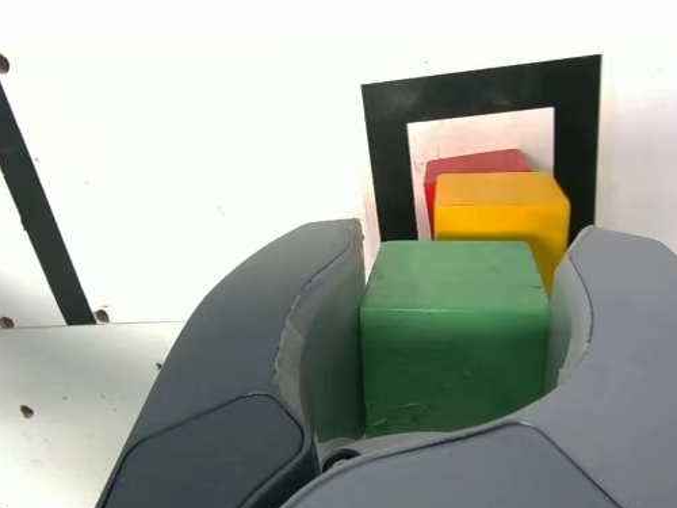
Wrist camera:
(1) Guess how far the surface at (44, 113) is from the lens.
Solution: About 26.2 cm.
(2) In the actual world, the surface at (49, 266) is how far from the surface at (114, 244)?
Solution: About 4.5 cm.
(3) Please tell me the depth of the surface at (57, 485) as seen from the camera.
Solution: About 36.9 cm.
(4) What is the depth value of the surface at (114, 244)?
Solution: About 28.3 cm.
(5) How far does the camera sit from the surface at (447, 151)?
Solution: About 23.2 cm.
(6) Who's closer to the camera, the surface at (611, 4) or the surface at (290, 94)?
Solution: The surface at (611, 4).
